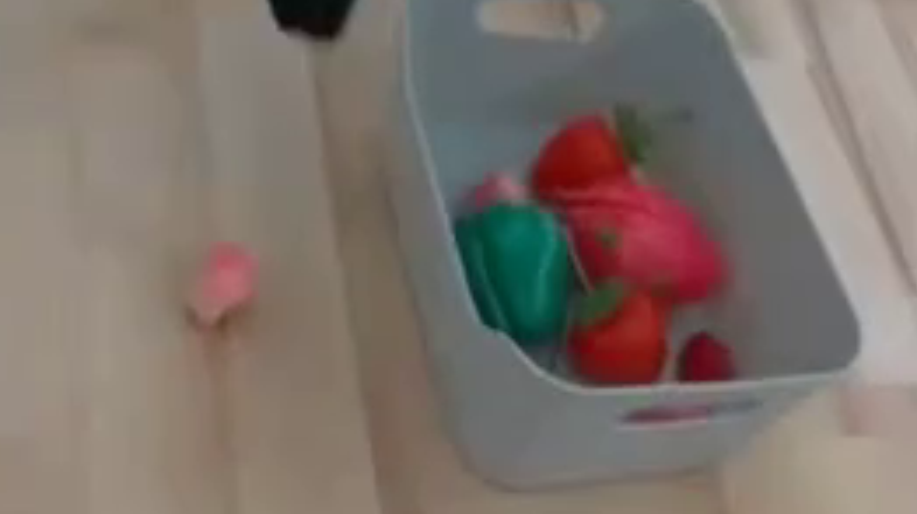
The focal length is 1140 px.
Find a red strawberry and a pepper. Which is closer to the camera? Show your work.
Red strawberry: pixel (701, 347), depth ≈ 46.3 cm
Pepper: pixel (512, 246), depth ≈ 41.7 cm
Comparison: 41.7 < 46.3
Closer to the camera: pepper
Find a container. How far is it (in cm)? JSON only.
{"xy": [498, 85], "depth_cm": 47.4}
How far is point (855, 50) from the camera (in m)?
0.648
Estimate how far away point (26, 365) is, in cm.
37.5
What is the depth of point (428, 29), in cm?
45.1
